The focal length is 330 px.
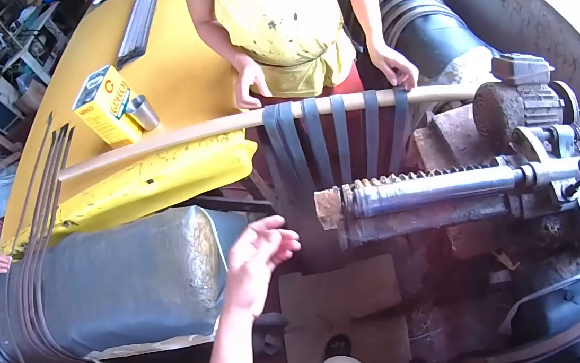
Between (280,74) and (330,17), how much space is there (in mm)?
247

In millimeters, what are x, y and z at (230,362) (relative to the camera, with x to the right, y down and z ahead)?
(-79, 225, 361)

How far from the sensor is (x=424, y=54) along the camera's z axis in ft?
3.288

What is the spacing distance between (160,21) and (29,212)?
107.8cm

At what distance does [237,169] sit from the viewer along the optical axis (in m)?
0.930

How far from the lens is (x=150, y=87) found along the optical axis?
3.991ft

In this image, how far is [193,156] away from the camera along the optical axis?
88.9 cm

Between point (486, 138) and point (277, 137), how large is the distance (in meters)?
0.540

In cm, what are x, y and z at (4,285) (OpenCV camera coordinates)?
(-110.3, 33.3, 83.8)

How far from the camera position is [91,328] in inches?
29.31

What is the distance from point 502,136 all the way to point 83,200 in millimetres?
1208

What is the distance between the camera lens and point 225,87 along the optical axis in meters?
1.031

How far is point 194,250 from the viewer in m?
0.763

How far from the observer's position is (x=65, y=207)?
0.968 meters

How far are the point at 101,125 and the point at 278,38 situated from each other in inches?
22.86

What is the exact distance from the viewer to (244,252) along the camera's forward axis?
41.1cm

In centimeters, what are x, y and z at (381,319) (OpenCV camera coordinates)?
(41.3, 61.9, 134.6)
